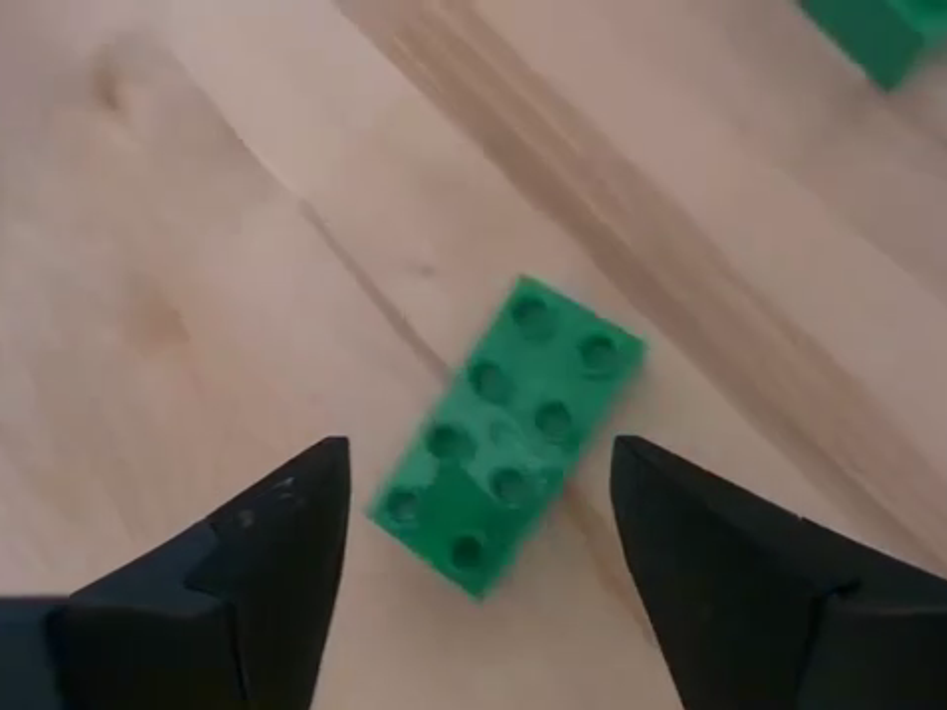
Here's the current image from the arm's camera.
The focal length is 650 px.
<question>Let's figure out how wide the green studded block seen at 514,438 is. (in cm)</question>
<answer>3.0 centimeters</answer>
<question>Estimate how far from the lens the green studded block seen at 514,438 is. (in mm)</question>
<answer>132 millimeters</answer>
